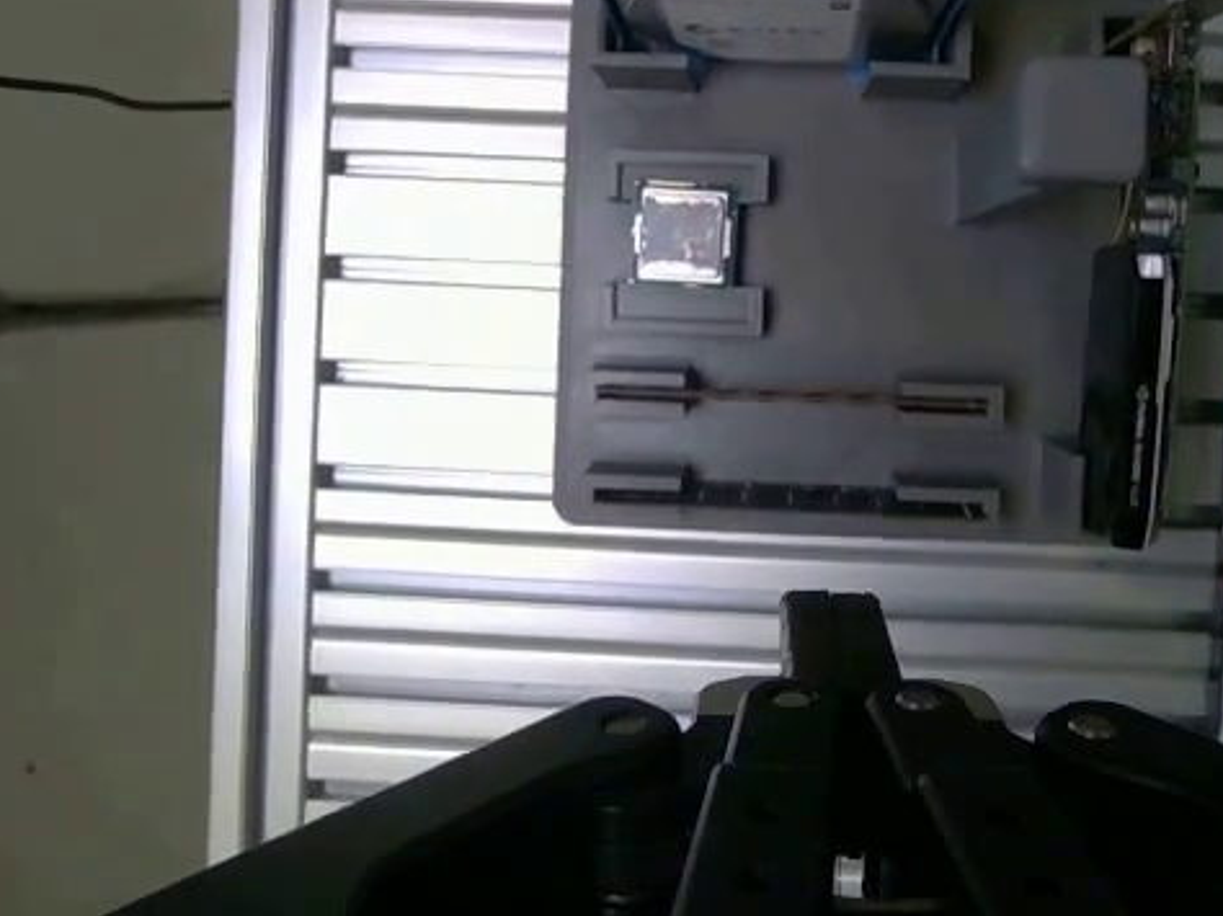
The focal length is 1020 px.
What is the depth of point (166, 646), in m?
1.19
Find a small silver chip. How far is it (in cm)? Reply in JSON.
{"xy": [682, 223], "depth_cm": 36.0}
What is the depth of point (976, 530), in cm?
37.2
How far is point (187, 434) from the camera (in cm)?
118.4
